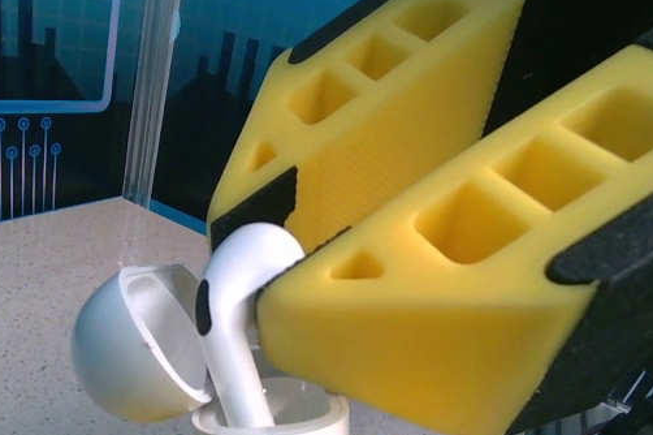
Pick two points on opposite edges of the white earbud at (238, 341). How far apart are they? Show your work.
Physical span ≈ 2.7 cm
Endpoints: (225, 417), (259, 223)
Span in the image = √((259 − 225)² + (417 − 223)²) = 197 px
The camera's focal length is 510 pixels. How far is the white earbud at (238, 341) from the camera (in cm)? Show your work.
Distance from the camera = focal length × physical span / span in the image = 510 × 2.7 / 197 = 7.0 cm
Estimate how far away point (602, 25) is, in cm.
8.9
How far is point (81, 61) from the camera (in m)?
0.733
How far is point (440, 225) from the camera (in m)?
0.067
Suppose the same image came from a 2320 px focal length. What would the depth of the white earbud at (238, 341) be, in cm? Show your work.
Distance from the camera = focal length × physical span / span in the image = 2320 × 2.7 / 197 = 31.8 cm
